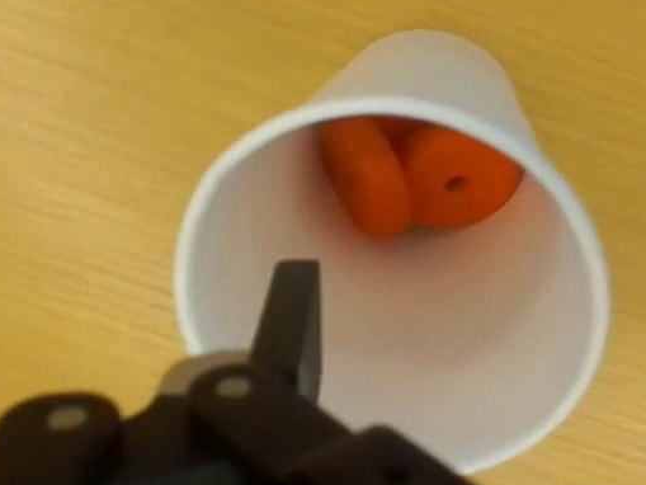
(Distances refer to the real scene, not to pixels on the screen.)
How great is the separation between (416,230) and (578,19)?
79 millimetres

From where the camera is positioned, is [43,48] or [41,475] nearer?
[41,475]

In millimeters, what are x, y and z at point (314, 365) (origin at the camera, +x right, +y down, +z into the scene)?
(-1, 18, 140)

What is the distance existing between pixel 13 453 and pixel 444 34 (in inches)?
7.63

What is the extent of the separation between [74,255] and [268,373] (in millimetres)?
219

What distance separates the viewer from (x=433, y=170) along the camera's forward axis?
0.258m

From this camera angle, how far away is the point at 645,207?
0.284 m

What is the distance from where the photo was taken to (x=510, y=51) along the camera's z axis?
0.882 feet

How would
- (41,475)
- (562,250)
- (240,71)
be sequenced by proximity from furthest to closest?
(240,71) → (562,250) → (41,475)

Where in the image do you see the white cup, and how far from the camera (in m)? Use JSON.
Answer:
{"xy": [456, 339], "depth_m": 0.237}

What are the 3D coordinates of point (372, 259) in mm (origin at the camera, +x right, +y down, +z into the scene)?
(15, 5, 271)

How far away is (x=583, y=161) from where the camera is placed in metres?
0.281

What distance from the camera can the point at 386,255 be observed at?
0.274m

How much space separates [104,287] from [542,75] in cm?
16.6

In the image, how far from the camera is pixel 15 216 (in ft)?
1.058

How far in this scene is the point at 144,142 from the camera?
11.89 inches

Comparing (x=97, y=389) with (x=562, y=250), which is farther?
(x=97, y=389)

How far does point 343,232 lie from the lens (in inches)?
10.75
